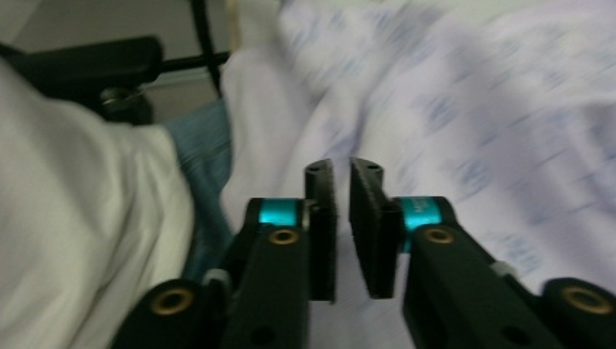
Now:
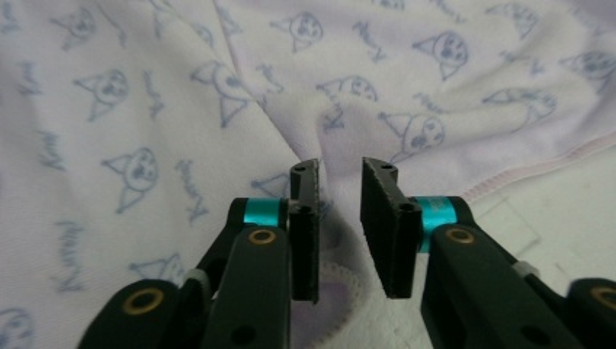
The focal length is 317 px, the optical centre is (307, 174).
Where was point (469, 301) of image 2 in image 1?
on the gripper
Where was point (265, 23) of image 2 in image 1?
[546, 142]
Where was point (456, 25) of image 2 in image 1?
out of view
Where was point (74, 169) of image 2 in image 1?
hidden
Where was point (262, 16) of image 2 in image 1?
[543, 136]
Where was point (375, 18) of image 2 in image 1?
out of view
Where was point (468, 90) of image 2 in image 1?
out of view
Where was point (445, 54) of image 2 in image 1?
out of view
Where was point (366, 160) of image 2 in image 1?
on the gripper
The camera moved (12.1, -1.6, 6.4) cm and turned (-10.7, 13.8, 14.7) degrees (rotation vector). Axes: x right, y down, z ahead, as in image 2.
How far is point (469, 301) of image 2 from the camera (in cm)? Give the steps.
In image 1: it moves with the camera, so can't triangulate
Depth by eye ≈ 5.3 cm
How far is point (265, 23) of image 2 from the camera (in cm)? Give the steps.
In image 1: (546, 142)
Lens distortion: small
Without the rotation = (546, 142) rotated by (10.7, -13.8, -14.7) degrees = (431, 43)
Shift in x = 431 - 265 = 166 px
Pixels from centre = 431 - 307 = 124 px
Depth = (focal length × move right - pixels from centre × move ahead) / shift = (317 × 12.1 - 124 × 6.4) / 166 = (3835.7 - 793.6) / 166 = 3042.1 / 166 = 18.3 cm
